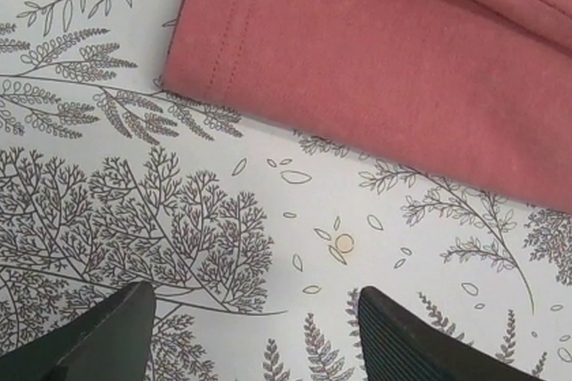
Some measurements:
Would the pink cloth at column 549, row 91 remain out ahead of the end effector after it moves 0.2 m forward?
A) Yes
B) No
B)
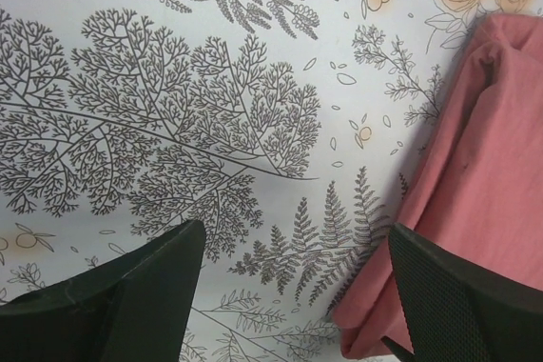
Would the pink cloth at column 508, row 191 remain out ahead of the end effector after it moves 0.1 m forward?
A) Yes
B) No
B)
